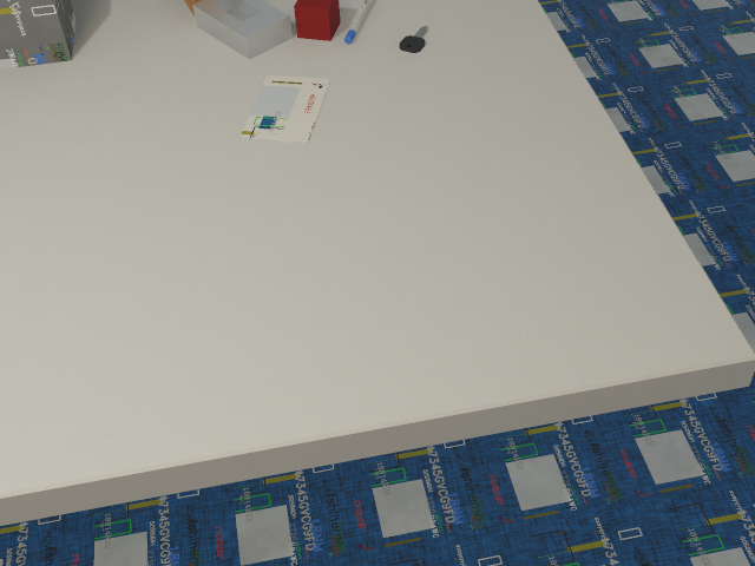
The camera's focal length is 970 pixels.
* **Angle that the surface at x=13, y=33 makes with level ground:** 90°
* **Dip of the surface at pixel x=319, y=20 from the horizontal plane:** 90°
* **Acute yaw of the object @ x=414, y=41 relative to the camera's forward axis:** 29°
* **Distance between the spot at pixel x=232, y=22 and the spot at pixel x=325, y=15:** 0.08m
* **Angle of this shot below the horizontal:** 46°
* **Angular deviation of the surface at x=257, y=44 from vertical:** 0°
